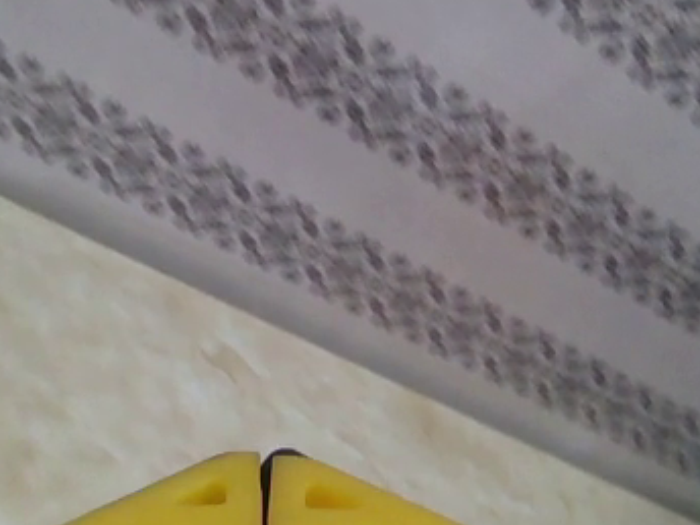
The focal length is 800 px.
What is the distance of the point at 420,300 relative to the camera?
2.109 ft

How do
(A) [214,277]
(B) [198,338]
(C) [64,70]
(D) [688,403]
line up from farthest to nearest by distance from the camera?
1. (D) [688,403]
2. (A) [214,277]
3. (B) [198,338]
4. (C) [64,70]

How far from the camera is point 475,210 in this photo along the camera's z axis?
586 millimetres

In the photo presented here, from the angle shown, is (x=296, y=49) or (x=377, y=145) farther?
(x=377, y=145)

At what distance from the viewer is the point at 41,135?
0.52 m

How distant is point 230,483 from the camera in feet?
0.28

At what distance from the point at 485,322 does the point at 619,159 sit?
0.17 meters

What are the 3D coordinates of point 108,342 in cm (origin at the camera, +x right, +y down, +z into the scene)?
(-15.9, 5.3, 51.9)

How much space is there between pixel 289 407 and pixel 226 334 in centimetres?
7.0

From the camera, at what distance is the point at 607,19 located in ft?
1.62

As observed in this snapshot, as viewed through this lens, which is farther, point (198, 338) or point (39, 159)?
point (198, 338)

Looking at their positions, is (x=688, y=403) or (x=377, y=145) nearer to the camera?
(x=377, y=145)

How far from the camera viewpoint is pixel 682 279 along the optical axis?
0.64 m

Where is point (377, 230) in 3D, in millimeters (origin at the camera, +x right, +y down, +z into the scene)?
(19, -24, 594)

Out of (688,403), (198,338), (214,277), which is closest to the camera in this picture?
(198,338)

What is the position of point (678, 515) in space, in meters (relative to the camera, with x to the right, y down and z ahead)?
(0.317, 0.245, 0.834)

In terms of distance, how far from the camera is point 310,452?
574 mm

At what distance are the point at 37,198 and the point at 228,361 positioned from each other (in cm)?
18.0

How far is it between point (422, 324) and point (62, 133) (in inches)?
12.53

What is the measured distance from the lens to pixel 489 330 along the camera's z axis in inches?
26.31

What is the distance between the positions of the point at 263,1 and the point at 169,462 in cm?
28.7

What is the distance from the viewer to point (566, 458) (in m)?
0.77

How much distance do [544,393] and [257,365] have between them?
0.891ft
